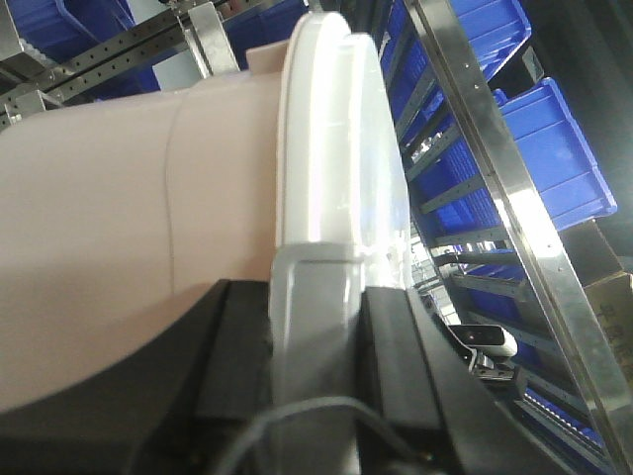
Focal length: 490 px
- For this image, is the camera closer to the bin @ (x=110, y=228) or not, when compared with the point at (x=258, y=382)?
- No.
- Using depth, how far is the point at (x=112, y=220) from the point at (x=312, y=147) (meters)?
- Roughly 0.05 m.
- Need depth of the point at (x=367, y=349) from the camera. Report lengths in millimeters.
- Looks like 89 mm.
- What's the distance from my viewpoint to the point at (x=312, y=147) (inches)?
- It's 4 in away.
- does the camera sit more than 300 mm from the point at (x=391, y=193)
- No.
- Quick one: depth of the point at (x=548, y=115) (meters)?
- 1.11 m.
